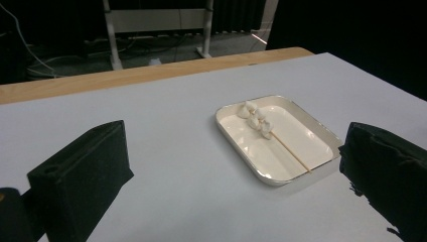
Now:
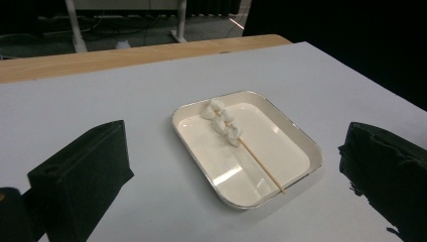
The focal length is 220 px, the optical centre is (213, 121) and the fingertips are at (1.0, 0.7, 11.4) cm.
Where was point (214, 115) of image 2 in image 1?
[248, 114]
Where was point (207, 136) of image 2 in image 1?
[244, 131]
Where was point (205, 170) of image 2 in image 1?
[246, 155]
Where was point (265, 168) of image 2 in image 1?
[295, 155]
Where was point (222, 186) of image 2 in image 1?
[259, 168]
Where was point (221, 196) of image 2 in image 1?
[259, 175]
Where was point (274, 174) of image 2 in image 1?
[303, 160]
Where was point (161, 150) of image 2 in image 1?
[208, 141]
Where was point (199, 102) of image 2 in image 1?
[236, 104]
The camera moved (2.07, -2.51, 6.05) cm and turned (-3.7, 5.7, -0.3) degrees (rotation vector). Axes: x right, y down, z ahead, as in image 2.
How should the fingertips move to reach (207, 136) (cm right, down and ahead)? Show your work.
In image 1: (244, 131)
Lens distortion: small
Corrected for the turn = (244, 131) rotated by (3.7, -5.7, 0.3) degrees = (222, 117)
Disparity in y = 117 − 136 = -19 px
Pixels from centre = 117 − 121 = -4 px
Depth = (focal length × move down − pixels from centre × move ahead) ÷ disparity = (220 × (-2.51) − (-4) × 6.05) ÷ (-19) = (-552.2 − (-24.2)) ÷ (-19) = -528 ÷ (-19) = 27.8 cm
Right of the camera = (x − centre x) × depth ÷ focal length = (207 − 213) × 27.8 ÷ 220 = -0.8 cm
Down from the camera = (y − centre y) × depth ÷ focal length = (136 − 121) × 27.8 ÷ 220 = 1.9 cm
Offset = (right, down, depth) − fingertips = (-0.8, 1.9, 27.8) − (1.0, 0.7, 11.4) = (-1.8, 1.2, 16.4) cm
Would closing now pinch that exact spot? no
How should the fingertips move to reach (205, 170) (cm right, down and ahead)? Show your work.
In image 1: (246, 155)
Lens distortion: small
Corrected for the turn = (246, 155) rotated by (3.7, -5.7, 0.3) degrees = (224, 140)
Disparity in y = 140 − 170 = -30 px
Pixels from centre = 140 − 121 = 19 px
Depth = (focal length × move down − pixels from centre × move ahead) ÷ disparity = (220 × (-2.51) − 19 × 6.05) ÷ (-30) = (-552.2 − 114.95) ÷ (-30) = -667.15 ÷ (-30) = 22.2 cm
Right of the camera = (x − centre x) × depth ÷ focal length = (205 − 213) × 22.2 ÷ 220 = -0.8 cm
Down from the camera = (y − centre y) × depth ÷ focal length = (170 − 121) × 22.2 ÷ 220 = 4.9 cm
Offset = (right, down, depth) − fingertips = (-0.8, 4.9, 22.2) − (1.0, 0.7, 11.4) = (-1.8, 4.2, 10.8) cm
Would closing now pinch that exact spot? no
